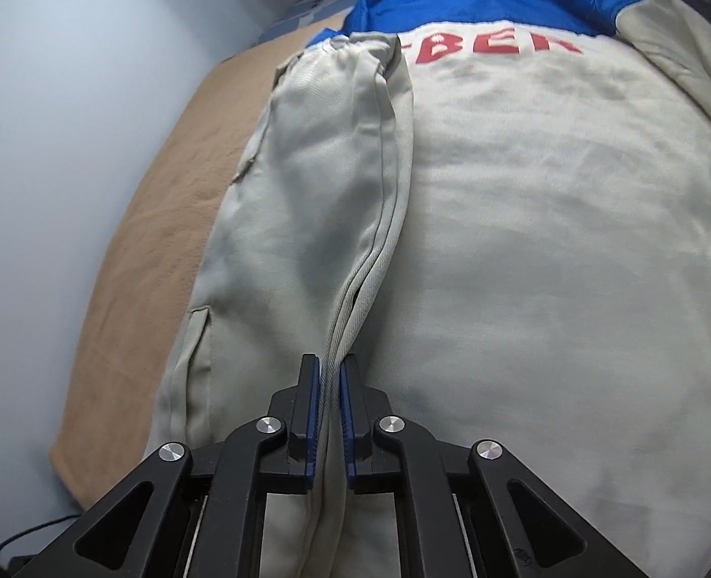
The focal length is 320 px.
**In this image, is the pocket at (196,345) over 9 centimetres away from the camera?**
yep

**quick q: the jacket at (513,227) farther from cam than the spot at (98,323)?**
nope

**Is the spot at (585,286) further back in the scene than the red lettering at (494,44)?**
nope

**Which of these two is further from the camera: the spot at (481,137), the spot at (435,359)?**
spot at (481,137)

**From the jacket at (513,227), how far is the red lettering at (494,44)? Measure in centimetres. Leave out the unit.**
18.9

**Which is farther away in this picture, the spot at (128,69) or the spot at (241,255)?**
spot at (128,69)

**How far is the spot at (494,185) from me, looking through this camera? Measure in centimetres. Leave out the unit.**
14.5

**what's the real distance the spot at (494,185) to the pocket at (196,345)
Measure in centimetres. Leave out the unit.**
18.4

